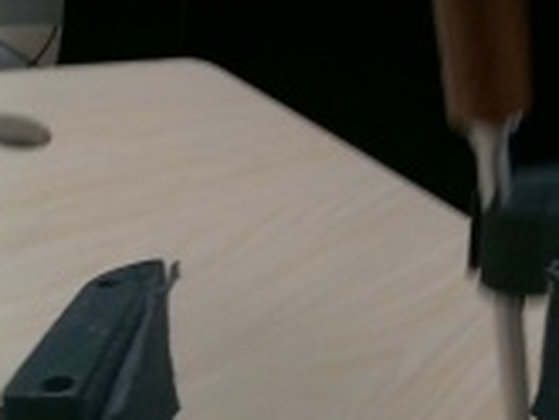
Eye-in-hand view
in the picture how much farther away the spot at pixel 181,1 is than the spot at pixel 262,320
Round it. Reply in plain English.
Approximately 1.07 m.
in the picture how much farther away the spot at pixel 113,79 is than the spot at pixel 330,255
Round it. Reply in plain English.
Approximately 0.14 m.
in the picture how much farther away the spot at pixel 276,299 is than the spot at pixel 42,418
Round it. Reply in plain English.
Approximately 0.33 m.
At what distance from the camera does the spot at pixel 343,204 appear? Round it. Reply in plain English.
Close to 0.52 m.
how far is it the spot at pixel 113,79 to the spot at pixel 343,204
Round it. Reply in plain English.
Best guess: 0.22 m.
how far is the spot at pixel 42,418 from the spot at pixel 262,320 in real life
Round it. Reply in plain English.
0.31 m
